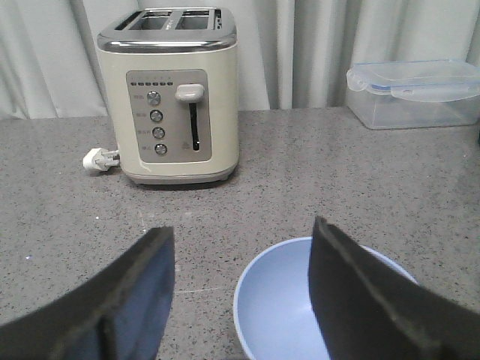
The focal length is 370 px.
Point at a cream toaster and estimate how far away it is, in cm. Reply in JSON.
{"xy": [169, 59], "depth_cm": 36.9}
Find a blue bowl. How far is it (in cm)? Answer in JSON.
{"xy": [275, 322], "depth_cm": 29.0}
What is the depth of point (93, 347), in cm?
6.5
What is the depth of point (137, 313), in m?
0.082
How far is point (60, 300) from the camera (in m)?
0.073
